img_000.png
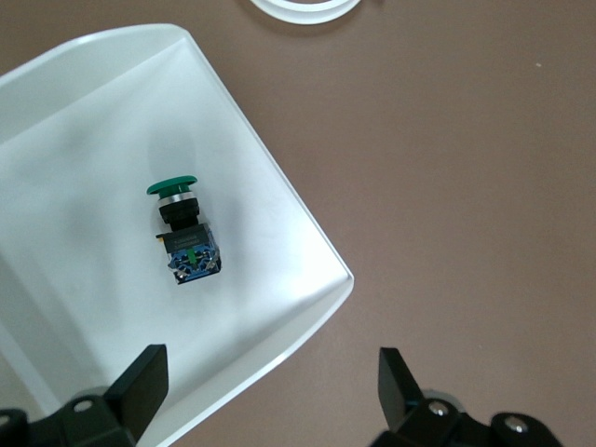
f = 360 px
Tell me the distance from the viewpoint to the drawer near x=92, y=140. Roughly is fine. Approx. 13 inches.
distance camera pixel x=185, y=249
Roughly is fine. Approx. 11 inches.
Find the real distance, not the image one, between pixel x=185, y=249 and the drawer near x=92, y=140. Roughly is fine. Approx. 5 inches.
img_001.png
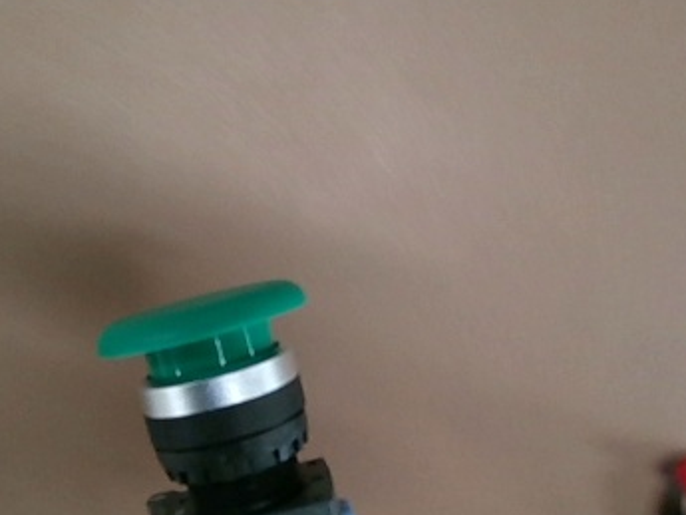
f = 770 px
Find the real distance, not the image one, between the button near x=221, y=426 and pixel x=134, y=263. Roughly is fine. Approx. 6 inches.
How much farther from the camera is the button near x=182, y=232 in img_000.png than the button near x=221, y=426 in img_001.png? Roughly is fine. 6 inches.
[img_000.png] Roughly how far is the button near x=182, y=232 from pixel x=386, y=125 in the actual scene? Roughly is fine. Approx. 9 inches.
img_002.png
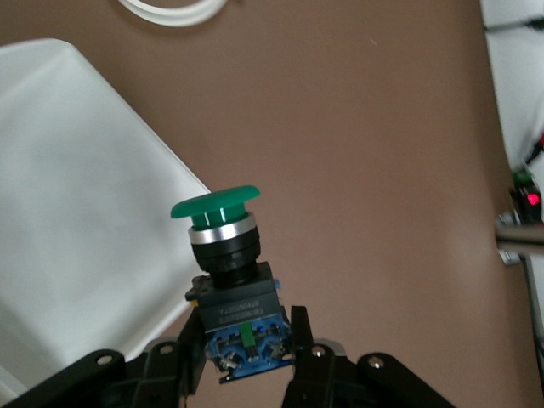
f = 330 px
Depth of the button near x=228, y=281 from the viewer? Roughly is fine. Approx. 6 inches.
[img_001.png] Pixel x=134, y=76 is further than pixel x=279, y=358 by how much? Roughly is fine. Approx. 5 inches.
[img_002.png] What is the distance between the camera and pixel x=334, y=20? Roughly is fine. Approx. 18 inches.
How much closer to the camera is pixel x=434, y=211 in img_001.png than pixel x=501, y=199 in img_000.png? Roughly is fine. 5 inches.
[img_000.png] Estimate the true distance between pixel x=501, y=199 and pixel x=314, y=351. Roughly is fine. Approx. 10 inches.
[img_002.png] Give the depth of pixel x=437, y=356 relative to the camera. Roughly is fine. Approx. 19 inches.
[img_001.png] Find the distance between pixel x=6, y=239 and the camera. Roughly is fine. Approx. 10 inches.
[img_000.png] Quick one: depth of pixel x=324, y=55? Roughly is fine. Approx. 15 inches.
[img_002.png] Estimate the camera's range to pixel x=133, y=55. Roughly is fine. Approx. 15 inches.
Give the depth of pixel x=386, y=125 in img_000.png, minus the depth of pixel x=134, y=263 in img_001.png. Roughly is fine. 5 inches.
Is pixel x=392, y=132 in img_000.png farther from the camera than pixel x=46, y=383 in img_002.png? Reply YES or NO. YES.
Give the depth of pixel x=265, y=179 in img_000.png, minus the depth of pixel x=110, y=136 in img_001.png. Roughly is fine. 3 inches.
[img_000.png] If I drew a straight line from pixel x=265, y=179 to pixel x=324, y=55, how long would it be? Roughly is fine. Approx. 6 inches.
